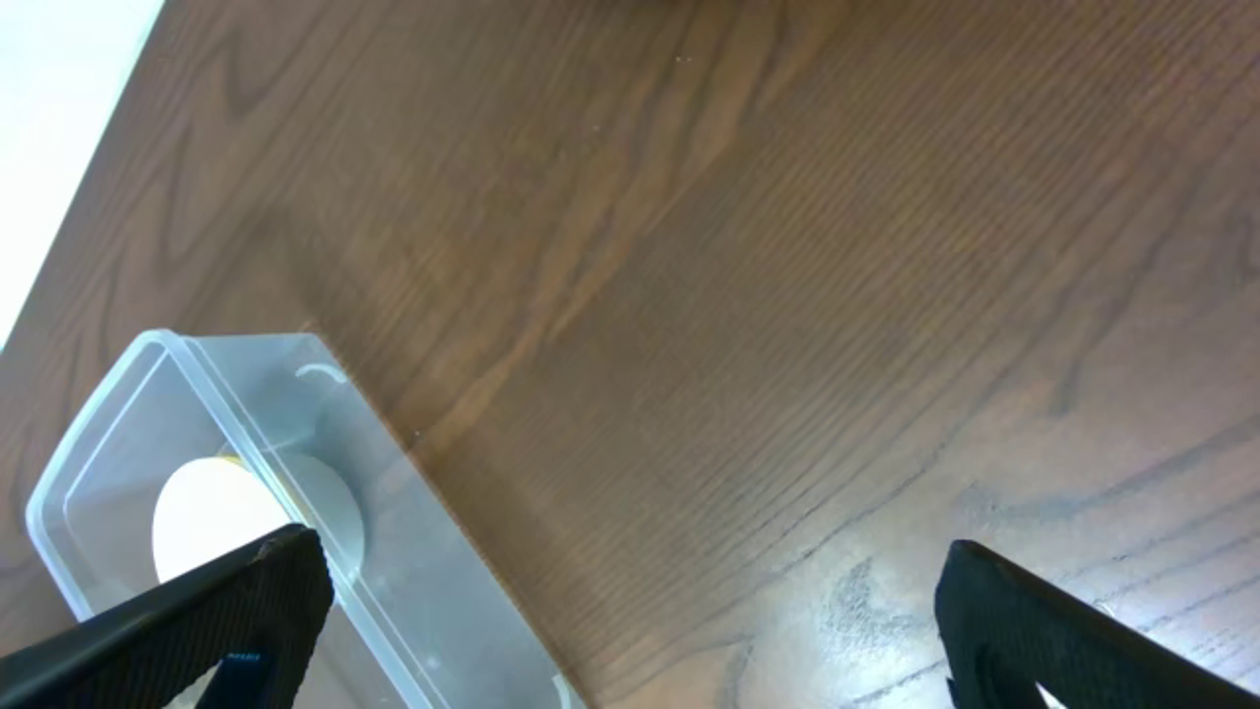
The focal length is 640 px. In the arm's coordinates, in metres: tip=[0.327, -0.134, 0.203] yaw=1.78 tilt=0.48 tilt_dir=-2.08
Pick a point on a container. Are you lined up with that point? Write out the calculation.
Container: pixel (150, 426)
Going straight down, the gripper lands at: (795, 376)
Gap right in the picture ≈ -0.349 m
Gap up in the picture ≈ -0.042 m
Picture right, in the arm's axes = (cos(yaw), sin(yaw)) = (cos(1.78), sin(1.78)) = (-0.208, 0.978)
Picture up, in the arm's axes = (-sin(yaw), cos(yaw)) = (-0.978, -0.208)
Move = gap right × picture right + gap up × picture up = -0.349 × (-0.208, 0.978) + (-0.042) × (-0.978, -0.208) = (0.114, -0.333) m
Goal = tip + move = (0.327, -0.134) + (0.114, -0.333) = (0.441, -0.467) m
Distance to move = √(0.114² + (-0.333)²) = 0.352 m
Lined up (within 0.02 m)? 0.352 ≥ 0.02, so no
